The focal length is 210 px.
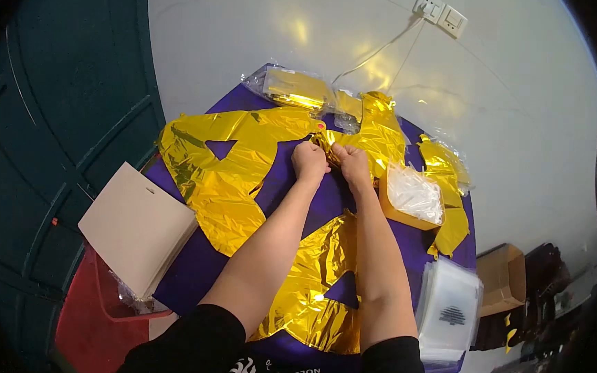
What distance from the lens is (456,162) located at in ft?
2.039

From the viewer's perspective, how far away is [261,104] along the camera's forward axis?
558 millimetres

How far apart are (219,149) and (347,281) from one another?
385 mm

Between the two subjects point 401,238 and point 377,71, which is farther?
point 377,71

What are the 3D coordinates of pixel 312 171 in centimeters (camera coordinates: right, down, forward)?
(2.6, -2.8, 39.1)

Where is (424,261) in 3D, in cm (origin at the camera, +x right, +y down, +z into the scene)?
(30.8, 18.3, 42.5)

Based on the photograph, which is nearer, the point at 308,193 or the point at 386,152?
the point at 308,193

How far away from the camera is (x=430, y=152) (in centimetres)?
62.3

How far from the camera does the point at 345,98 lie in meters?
0.633

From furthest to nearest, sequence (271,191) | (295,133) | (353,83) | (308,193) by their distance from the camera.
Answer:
(353,83), (295,133), (271,191), (308,193)

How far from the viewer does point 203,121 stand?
0.475 m

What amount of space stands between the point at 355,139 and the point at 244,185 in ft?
1.042

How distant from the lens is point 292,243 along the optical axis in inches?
13.03

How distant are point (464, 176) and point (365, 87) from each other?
1.618 feet

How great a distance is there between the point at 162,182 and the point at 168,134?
0.129m

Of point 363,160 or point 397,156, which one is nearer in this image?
point 363,160

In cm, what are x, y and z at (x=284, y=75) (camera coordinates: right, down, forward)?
(-4.5, -36.9, 63.6)

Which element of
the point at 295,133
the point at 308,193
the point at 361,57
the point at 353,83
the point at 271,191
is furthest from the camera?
the point at 353,83

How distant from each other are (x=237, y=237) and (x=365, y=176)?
0.272 meters

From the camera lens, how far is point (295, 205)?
354mm

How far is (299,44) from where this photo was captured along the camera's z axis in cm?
64.7

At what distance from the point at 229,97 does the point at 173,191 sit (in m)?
0.327

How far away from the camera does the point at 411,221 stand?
1.356 feet
